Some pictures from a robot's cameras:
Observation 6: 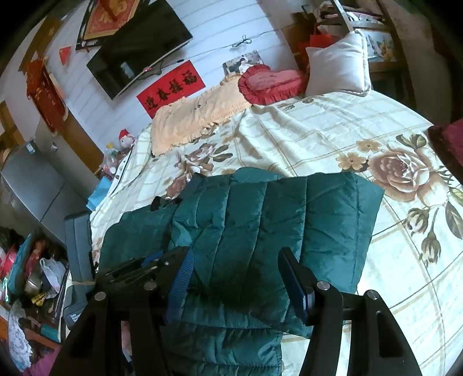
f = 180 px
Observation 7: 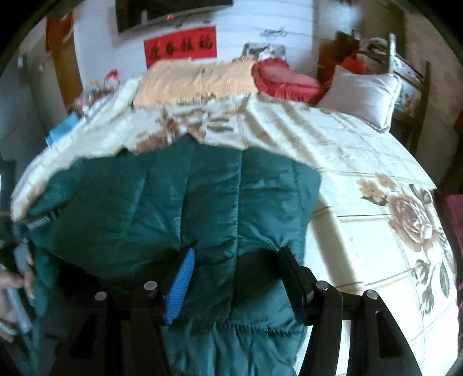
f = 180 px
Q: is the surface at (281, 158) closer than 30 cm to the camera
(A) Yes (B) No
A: A
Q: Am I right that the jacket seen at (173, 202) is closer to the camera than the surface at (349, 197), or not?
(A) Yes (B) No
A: A
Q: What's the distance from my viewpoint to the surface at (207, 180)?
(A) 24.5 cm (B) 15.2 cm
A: B
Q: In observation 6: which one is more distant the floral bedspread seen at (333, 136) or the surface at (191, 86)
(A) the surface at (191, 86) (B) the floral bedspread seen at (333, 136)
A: A
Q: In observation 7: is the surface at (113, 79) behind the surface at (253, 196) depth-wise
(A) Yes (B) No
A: A
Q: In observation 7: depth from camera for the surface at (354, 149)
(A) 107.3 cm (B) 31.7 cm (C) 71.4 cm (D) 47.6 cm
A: B
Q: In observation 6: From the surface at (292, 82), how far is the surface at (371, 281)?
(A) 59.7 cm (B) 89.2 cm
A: B
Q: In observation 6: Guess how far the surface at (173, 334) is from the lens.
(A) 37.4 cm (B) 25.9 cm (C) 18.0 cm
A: C
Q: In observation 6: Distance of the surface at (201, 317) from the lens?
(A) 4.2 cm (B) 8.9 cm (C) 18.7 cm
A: C
